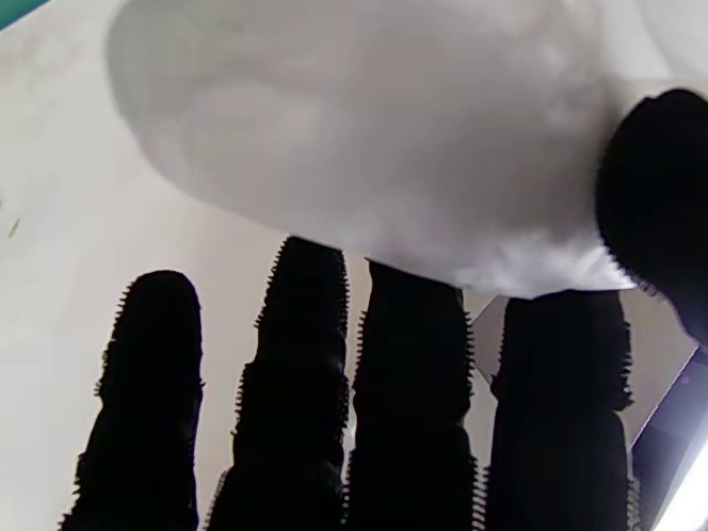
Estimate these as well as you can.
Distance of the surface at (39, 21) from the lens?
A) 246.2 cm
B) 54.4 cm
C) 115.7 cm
B) 54.4 cm
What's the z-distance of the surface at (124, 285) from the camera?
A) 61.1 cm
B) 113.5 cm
A) 61.1 cm
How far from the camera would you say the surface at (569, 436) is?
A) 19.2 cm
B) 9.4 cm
B) 9.4 cm
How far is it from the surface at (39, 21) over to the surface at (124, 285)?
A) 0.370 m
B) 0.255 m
B) 0.255 m
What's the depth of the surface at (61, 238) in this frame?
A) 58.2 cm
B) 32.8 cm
A) 58.2 cm
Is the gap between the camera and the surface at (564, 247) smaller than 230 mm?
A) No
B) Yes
B) Yes
